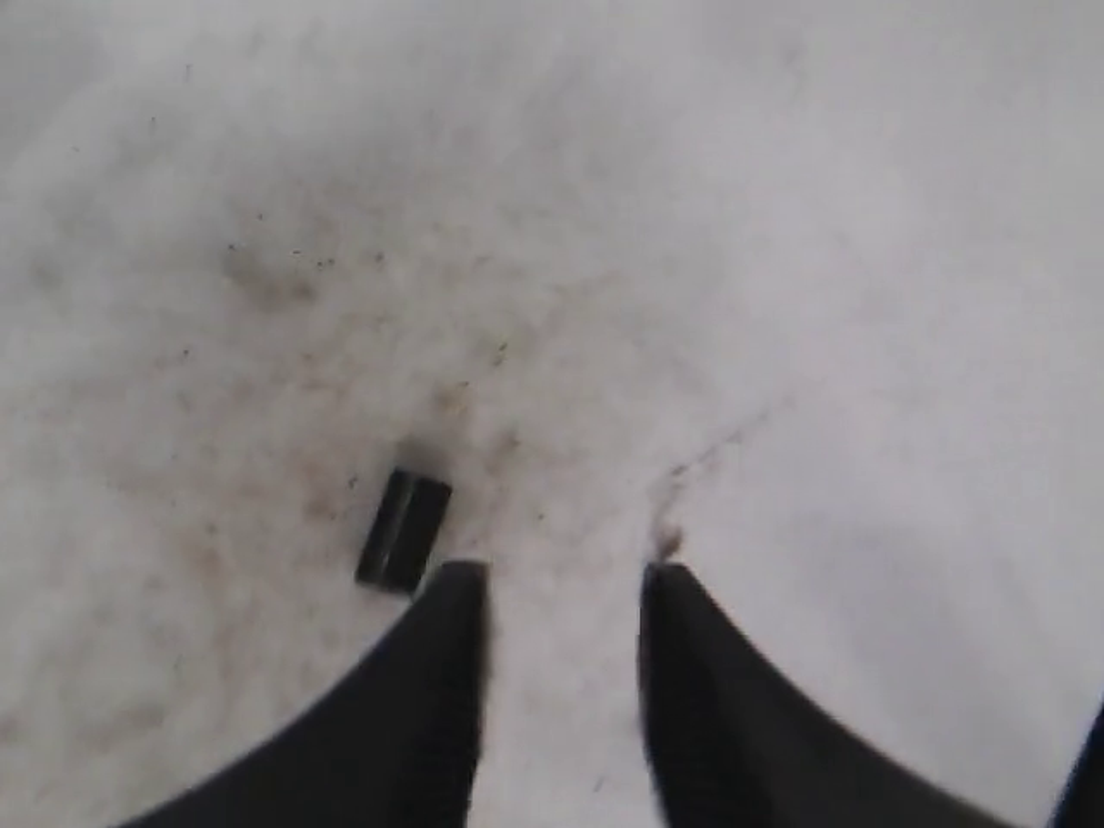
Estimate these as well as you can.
Input: I need the width of the sleeve @ <404, 530>.
Output: 0.020 meters
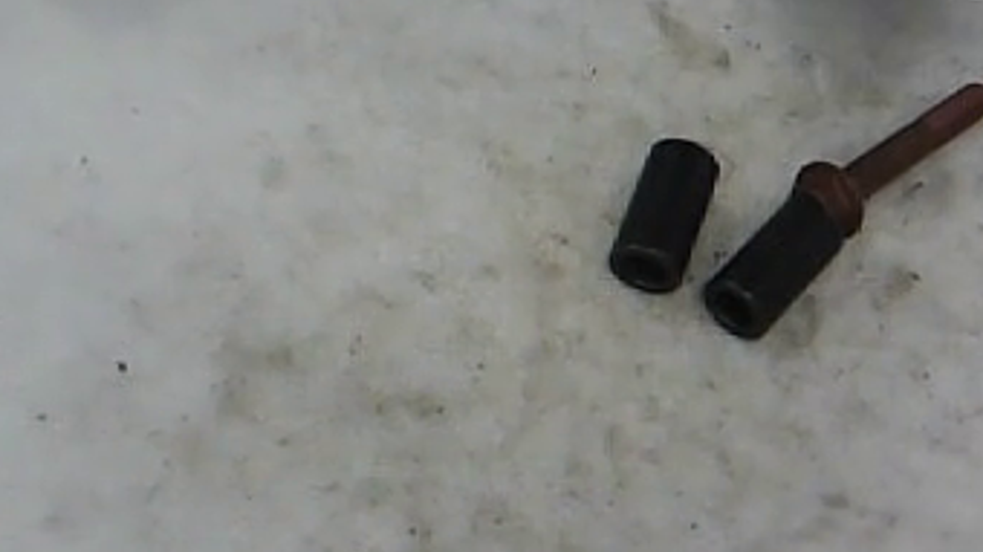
Input: I need the width of the loose sleeve @ <663, 218>.
Output: 0.018 meters
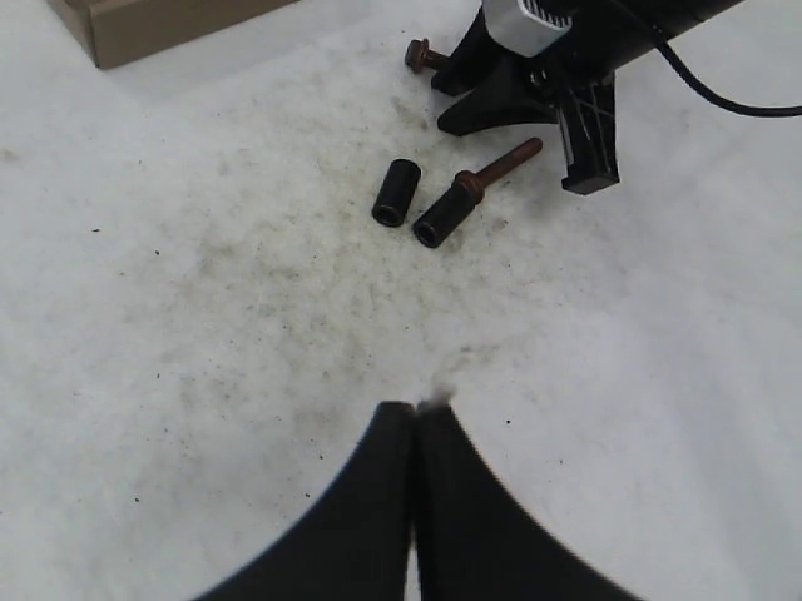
Input: I need the width of the loose black sleeve @ <392, 194>.
Output: 0.017 meters
